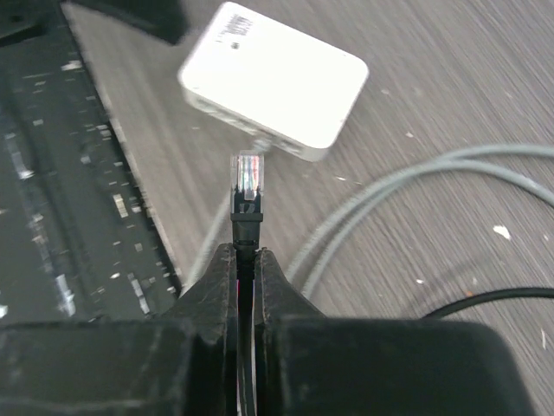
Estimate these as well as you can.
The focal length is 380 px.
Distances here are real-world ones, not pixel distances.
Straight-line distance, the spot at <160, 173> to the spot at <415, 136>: 16.7 centimeters.
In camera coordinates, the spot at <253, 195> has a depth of 13.1 centimeters.
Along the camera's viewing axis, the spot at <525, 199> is 24.5 centimeters out.
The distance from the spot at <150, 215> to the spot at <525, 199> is 23.7 centimeters.
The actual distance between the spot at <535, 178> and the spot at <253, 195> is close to 21.2 centimeters.
